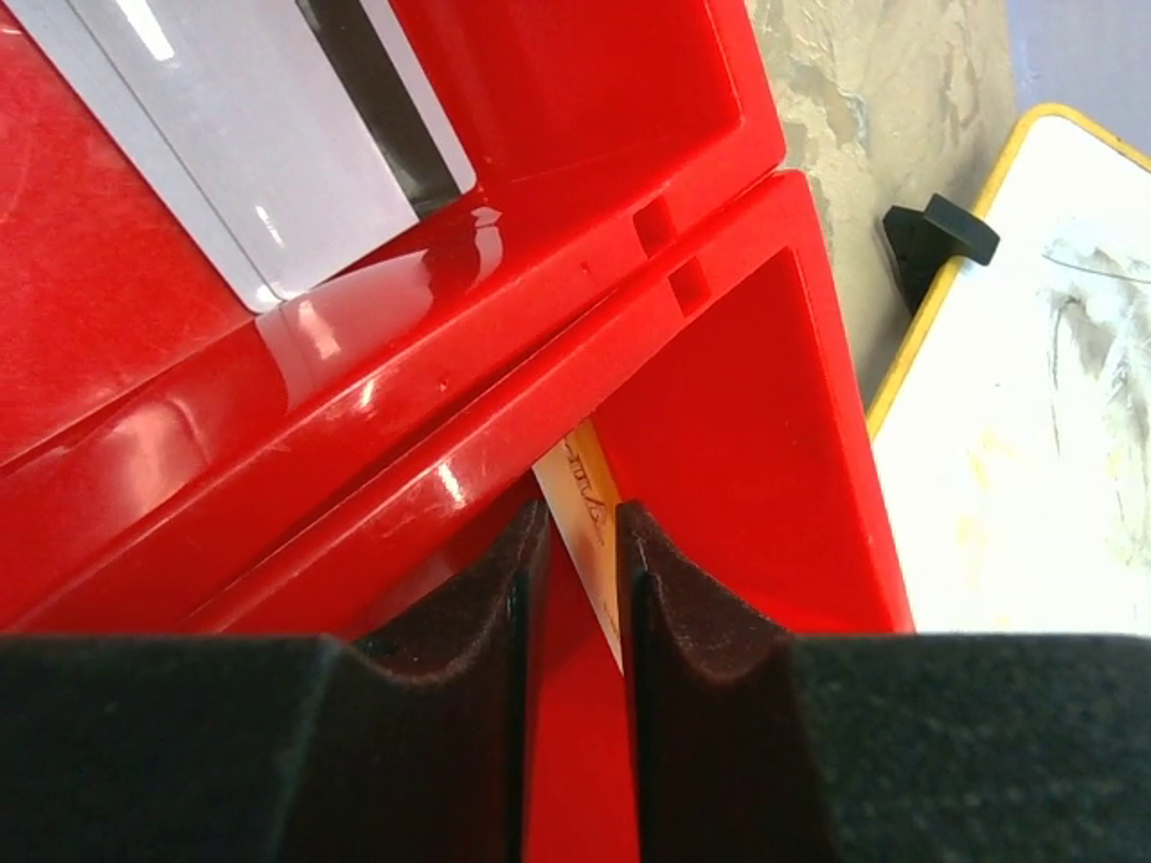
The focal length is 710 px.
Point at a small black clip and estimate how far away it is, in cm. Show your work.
Pixel: (939, 231)
Opposite edges: (894, 266), (971, 213)
Size in pixels = sqrt((971 - 894)**2 + (266 - 213)**2) = 93 px
Physical size ~ 3.4 cm
Distance = focal length * physical size / size in pixels = 710 * 3.4 / 93 = 26.0 cm
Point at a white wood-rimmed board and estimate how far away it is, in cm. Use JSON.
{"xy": [1043, 396], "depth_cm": 25.9}
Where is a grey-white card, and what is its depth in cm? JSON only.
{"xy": [270, 144], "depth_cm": 13.2}
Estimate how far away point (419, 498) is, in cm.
8.1
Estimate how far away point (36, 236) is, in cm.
11.4
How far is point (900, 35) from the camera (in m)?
0.274
